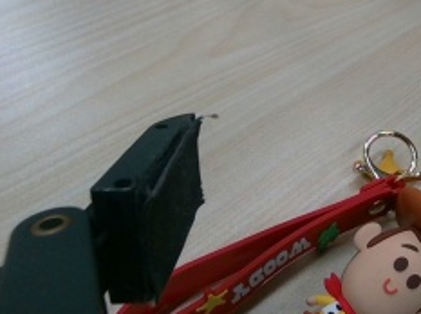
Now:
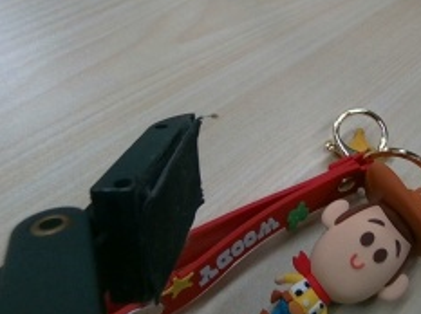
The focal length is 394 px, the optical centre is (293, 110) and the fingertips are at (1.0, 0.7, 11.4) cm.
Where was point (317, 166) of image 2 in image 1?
[347, 187]
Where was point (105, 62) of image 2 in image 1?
[139, 74]
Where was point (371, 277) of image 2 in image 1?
[404, 303]
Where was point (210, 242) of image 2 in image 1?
[243, 260]
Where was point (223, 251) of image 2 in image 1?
[256, 270]
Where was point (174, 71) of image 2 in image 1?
[205, 85]
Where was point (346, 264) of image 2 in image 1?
[379, 288]
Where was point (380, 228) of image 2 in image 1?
[413, 253]
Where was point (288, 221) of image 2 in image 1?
[319, 241]
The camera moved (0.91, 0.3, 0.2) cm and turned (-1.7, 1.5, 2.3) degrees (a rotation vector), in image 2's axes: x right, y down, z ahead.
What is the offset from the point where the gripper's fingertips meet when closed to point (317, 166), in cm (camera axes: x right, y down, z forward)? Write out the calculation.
Match in image 1: (347, 187)
Lens distortion: small
With the camera's turn undone = (347, 187) rotated by (1.7, -1.5, -2.3) degrees = (339, 173)
Disparity in x = 339 - 317 = 22 px
Pixels from centre = 339 - 293 = 46 px
Depth = (focal length * move right - pixels from centre * move ahead) / disparity = (394 * 0.91 - 46 * 0.2) / 22 = (358.54 - 9.2) / 22 = 349.34 / 22 = 15.9 cm
Right of the camera = (x - centre x) * depth / focal length = (317 - 293) * 15.9 / 394 = 1.0 cm
Down from the camera = (y - centre y) * depth / focal length = (166 - 110) * 15.9 / 394 = 2.3 cm
From the fingertips = (right, down, depth) - fingertips = (1.0, 2.3, 15.9) - (1.0, 0.7, 11.4) = (0.0, 1.6, 4.5) cm
Between the fingers? no
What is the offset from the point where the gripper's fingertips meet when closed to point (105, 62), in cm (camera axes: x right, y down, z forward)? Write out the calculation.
Match in image 1: (139, 74)
Lens distortion: small
With the camera's turn undone = (139, 74) rotated by (1.7, -1.5, -2.3) degrees = (125, 68)
Disparity in x = 125 - 105 = 20 px
Pixels from centre = 125 - 293 = -168 px
Depth = (focal length * move right - pixels from centre * move ahead) / disparity = (394 * 0.91 - (-168) * 0.2) / 20 = (358.54 - (-33.6)) / 20 = 392.14 / 20 = 19.6 cm
Right of the camera = (x - centre x) * depth / focal length = (105 - 293) * 19.6 / 394 = -9.4 cm
Down from the camera = (y - centre y) * depth / focal length = (62 - 110) * 19.6 / 394 = -2.4 cm
From the fingertips = (right, down, depth) - fingertips = (-9.4, -2.4, 19.6) - (1.0, 0.7, 11.4) = (-10.4, -3.1, 8.2) cm
Between the fingers? no
